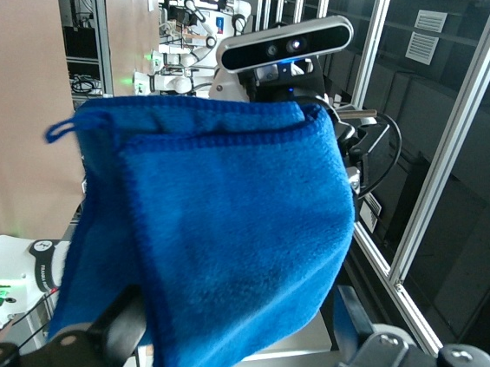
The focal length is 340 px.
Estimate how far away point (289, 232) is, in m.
0.157
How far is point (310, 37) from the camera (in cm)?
27.7
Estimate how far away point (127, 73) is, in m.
2.175
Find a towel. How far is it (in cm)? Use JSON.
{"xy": [218, 206], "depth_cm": 14.5}
